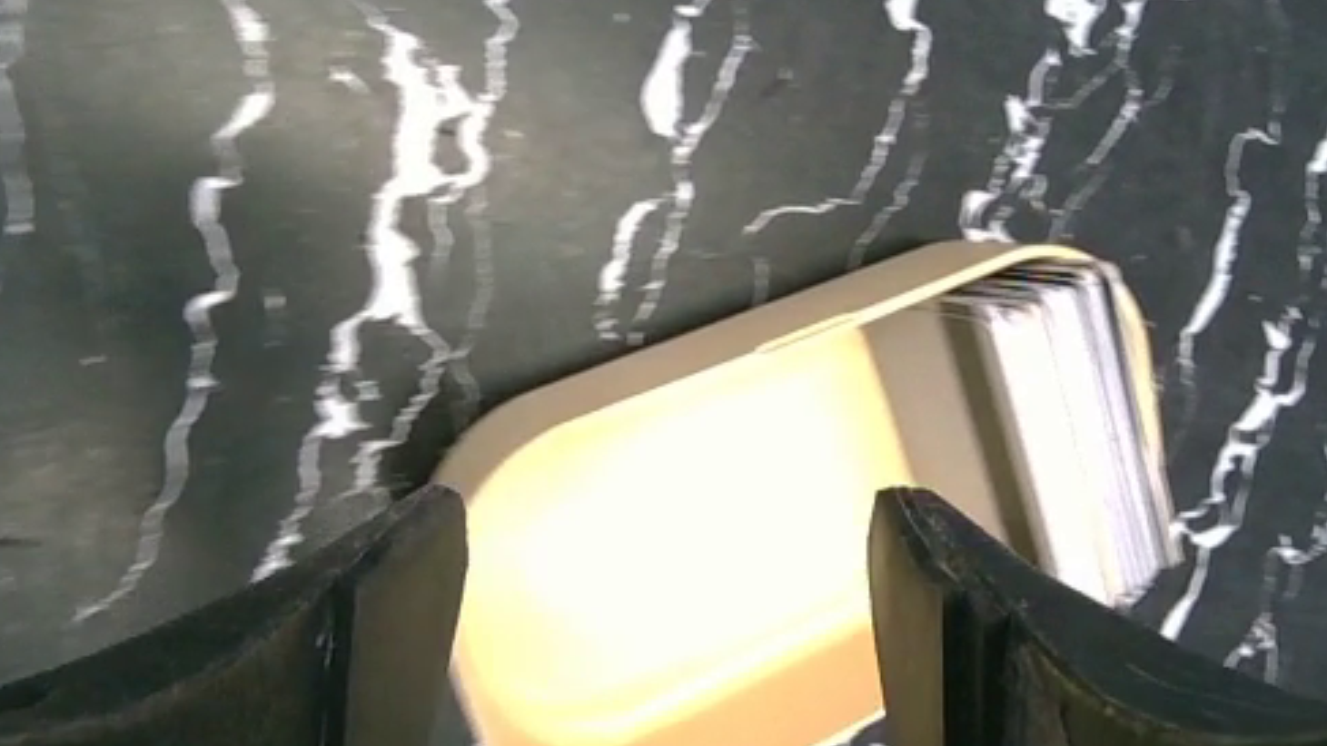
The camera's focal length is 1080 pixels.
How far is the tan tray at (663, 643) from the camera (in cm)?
26.7
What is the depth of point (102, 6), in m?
0.21
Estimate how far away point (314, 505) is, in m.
0.24
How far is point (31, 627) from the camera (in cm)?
22.1
